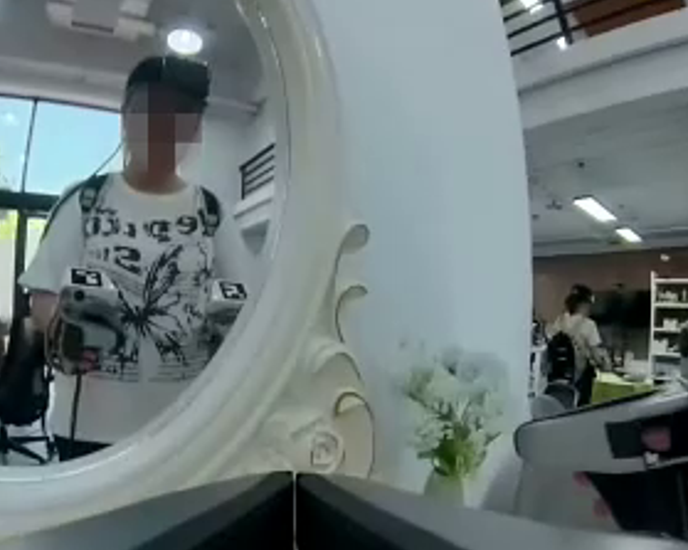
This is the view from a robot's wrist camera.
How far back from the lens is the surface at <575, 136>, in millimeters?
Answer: Approximately 3059 mm
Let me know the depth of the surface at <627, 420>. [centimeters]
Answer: Approximately 16 cm
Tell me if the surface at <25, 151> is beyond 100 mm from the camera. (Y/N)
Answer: Y
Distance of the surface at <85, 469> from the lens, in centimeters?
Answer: Approximately 22 cm
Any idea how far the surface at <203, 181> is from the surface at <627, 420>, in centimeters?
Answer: Approximately 35 cm
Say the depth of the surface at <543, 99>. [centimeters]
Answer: Approximately 273 cm
